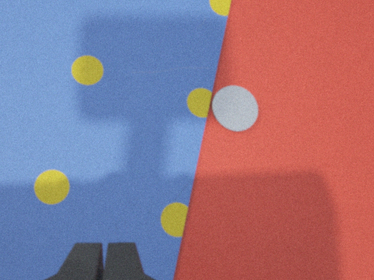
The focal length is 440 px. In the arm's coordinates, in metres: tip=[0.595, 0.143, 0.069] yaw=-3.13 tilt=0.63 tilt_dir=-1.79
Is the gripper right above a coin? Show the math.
Coin: at (234, 108)
Going straight down, the gripper lands at: (93, 263)
Error right in the image ≈ 0.059 m
Error up in the image ≈ 0.062 m
Image right, in the arm's axes = (cos(yaw), sin(yaw)) = (cos(-3.13), sin(-3.13)) = (-1.000, -0.012)
Image up, in the arm's axes = (-sin(yaw), cos(yaw)) = (0.012, -1.000)
Move = error right × image right + error up × image up = 0.059 × (-1.000, -0.012) + 0.062 × (0.012, -1.000) = (-0.058, -0.063) m
New position = tip + move = (0.595, 0.143) + (-0.058, -0.063) = (0.537, 0.080) m
Length of the move = √((-0.058)² + (-0.063)²) = 0.086 m
Lined up (within 0.02 m)? 0.086 ≥ 0.02, so no
